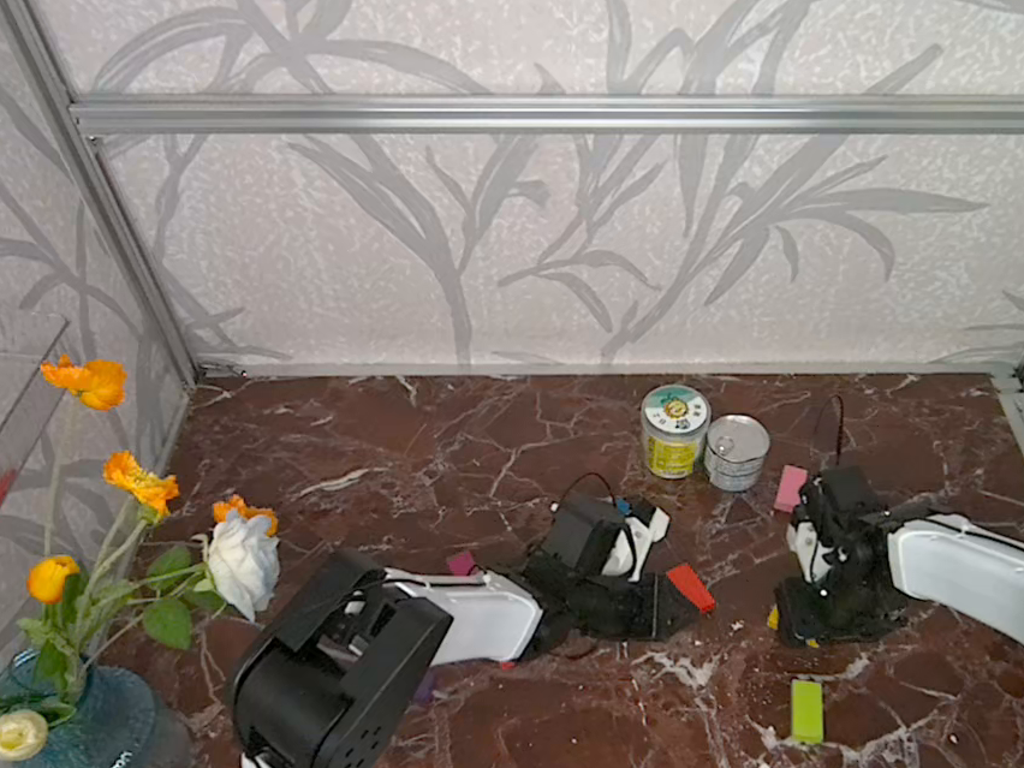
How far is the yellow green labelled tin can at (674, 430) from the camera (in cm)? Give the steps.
Opposite edges: (674, 380), (674, 481)
Actual span ≈ 12.6 cm
Apparent span = 481 − 380 = 101 px
Focal length ≈ 880 px
Distance from the camera = focal length × actual span ÷ apparent span = 880 × 12.6 ÷ 101 = 109.8 cm
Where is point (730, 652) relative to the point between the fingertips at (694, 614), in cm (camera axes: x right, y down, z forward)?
4.2, 4.4, 2.0
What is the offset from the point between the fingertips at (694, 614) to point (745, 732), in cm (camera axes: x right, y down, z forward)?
4.8, 11.4, -3.9
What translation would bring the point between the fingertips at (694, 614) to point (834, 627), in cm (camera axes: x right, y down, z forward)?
12.7, -0.2, -7.9
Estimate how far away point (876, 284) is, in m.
1.181
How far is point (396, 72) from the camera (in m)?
0.947
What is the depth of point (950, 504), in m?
1.097
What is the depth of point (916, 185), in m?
1.061
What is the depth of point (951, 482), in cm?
111.5
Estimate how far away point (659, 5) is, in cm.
90.0
